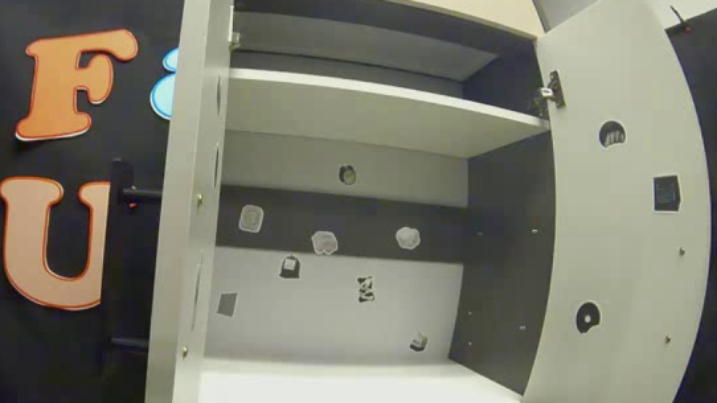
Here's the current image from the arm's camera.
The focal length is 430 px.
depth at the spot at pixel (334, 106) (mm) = 582
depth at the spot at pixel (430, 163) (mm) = 787
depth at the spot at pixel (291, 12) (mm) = 610
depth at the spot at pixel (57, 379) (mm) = 645
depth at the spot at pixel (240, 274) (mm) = 651
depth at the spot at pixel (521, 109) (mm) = 674
